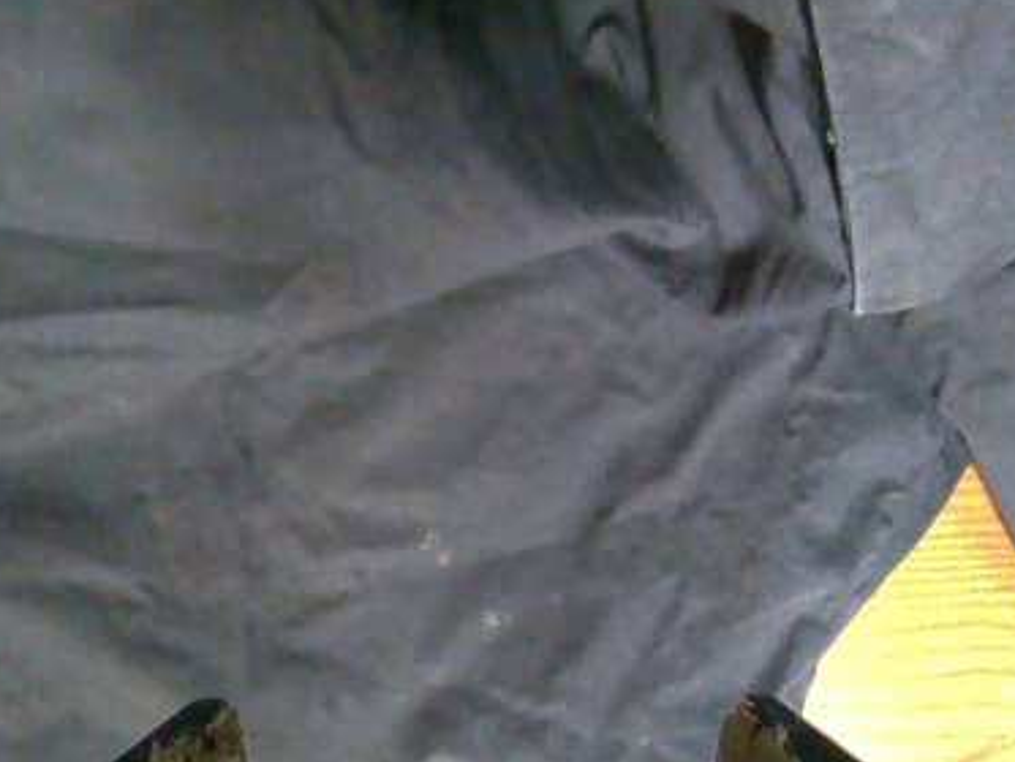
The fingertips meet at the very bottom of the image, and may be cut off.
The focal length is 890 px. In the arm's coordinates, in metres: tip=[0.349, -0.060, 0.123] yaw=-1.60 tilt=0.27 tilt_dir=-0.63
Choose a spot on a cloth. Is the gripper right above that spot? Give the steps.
Cloth: at (306, 374)
Going straight down, the gripper lands at: (399, 444)
Offset right in the image ≈ -0.023 m
Offset up in the image ≈ 0.018 m
Image right, in the arm's axes = (cos(yaw), sin(yaw)) = (cos(-1.60), sin(-1.60)) = (-0.029, -1.000)
Image up, in the arm's axes = (-sin(yaw), cos(yaw)) = (1.000, -0.029)
Move = offset right · image right + offset up · image up = -0.023 · (-0.029, -1.000) + 0.018 · (1.000, -0.029) = (0.019, 0.022) m
New position = tip + move = (0.349, -0.060) + (0.019, 0.022) = (0.368, -0.038) m
Distance to move = √(0.019² + 0.022²) = 0.029 m
Lined up (within 0.02 m)? 0.029 ≥ 0.02, so no
